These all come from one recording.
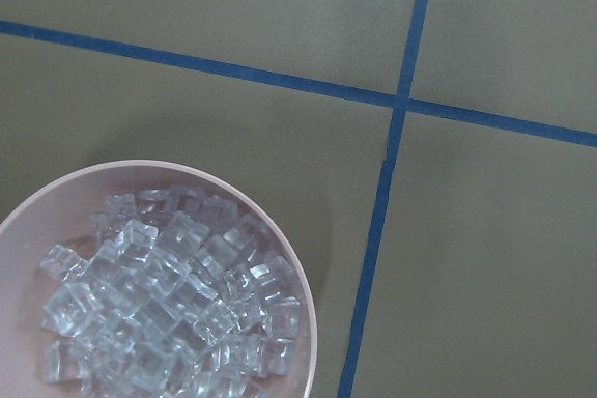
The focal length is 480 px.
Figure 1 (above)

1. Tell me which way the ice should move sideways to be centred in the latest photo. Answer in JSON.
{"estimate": "right"}
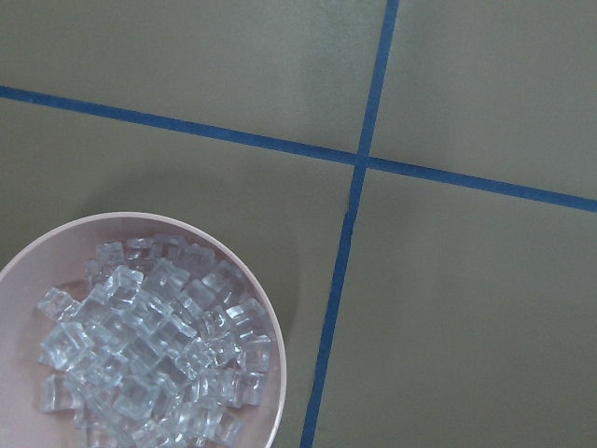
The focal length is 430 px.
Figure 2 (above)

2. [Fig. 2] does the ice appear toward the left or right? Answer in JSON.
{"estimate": "left"}
